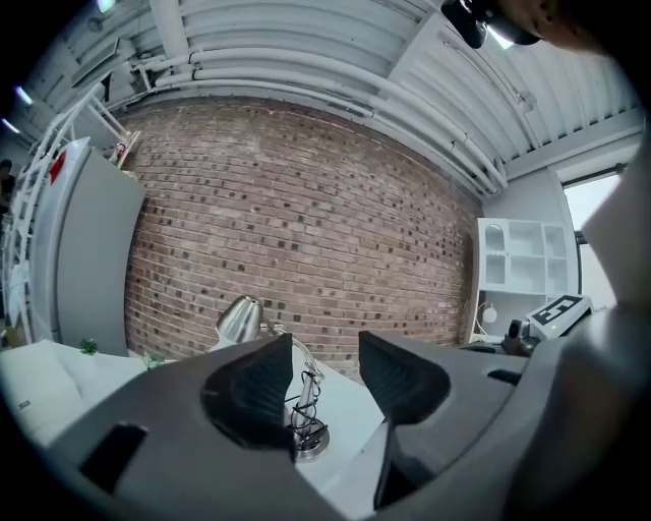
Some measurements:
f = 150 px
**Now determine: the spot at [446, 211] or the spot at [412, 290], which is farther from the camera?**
The spot at [446, 211] is more distant.

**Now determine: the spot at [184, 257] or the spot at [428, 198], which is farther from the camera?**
The spot at [428, 198] is more distant.

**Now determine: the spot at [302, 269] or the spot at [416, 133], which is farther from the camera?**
The spot at [416, 133] is more distant.

